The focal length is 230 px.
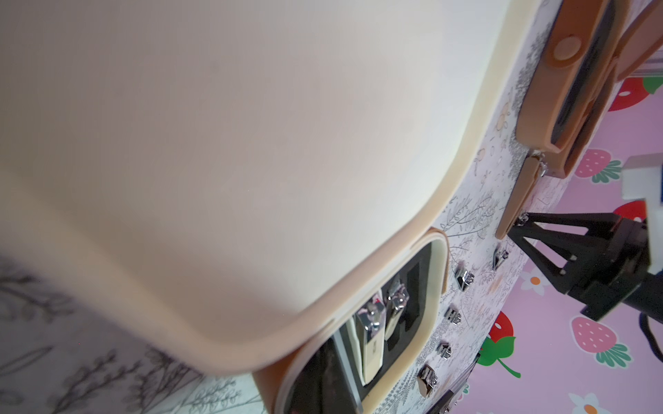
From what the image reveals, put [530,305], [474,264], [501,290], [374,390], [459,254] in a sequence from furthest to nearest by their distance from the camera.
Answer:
[530,305] > [501,290] > [474,264] > [459,254] > [374,390]

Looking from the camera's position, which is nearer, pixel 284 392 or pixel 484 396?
pixel 284 392

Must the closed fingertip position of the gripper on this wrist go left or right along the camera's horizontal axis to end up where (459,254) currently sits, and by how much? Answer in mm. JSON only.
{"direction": "right", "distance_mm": 113}

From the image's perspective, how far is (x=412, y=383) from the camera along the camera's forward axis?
10.15 inches

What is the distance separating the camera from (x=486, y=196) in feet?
0.603

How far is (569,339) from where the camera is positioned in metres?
0.502

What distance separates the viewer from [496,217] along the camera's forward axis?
22.4 centimetres

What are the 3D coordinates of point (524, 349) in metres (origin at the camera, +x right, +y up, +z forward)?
(0.482, -0.304, 0.554)

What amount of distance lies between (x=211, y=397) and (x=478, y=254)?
0.243 meters

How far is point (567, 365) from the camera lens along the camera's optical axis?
19.72 inches

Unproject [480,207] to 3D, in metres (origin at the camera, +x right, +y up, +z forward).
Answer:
(0.125, 0.005, 0.185)

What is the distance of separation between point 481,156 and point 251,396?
179 mm

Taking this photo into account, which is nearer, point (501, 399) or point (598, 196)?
point (598, 196)

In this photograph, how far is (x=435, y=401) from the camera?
409mm

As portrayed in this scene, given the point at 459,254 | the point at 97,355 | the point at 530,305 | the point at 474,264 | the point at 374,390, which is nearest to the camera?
the point at 97,355

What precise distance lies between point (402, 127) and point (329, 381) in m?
0.068

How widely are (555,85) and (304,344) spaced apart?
21.1 cm

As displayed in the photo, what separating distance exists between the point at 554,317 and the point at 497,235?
1.562 ft

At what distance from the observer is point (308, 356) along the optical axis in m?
0.074

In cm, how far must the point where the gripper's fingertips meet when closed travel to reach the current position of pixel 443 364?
31.6

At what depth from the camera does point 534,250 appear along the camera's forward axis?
246mm

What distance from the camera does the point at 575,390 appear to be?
0.490 m

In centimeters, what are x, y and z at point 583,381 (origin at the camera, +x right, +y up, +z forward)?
(54.4, -32.8, 48.3)

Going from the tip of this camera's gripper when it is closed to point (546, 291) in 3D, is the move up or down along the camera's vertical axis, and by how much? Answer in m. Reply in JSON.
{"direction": "down", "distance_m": 0.118}

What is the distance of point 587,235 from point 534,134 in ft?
0.490

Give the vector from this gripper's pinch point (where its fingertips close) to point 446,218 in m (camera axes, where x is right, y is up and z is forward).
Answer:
(0.080, 0.048, 0.056)

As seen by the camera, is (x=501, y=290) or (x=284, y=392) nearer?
(x=284, y=392)
